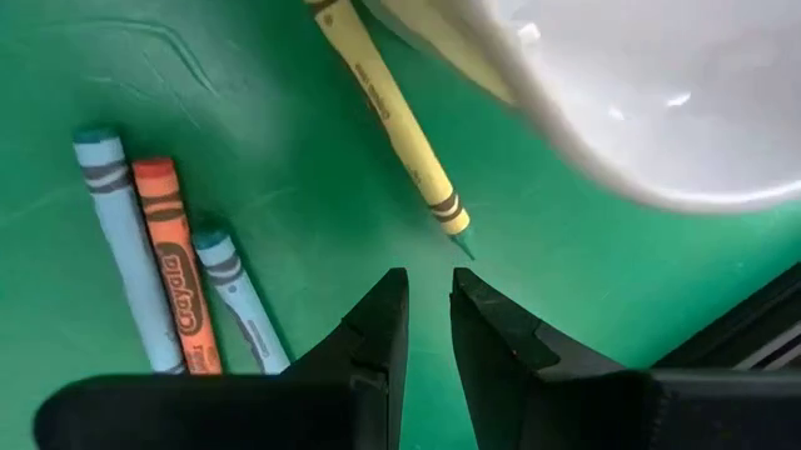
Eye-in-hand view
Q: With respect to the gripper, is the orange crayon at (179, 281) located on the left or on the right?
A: left
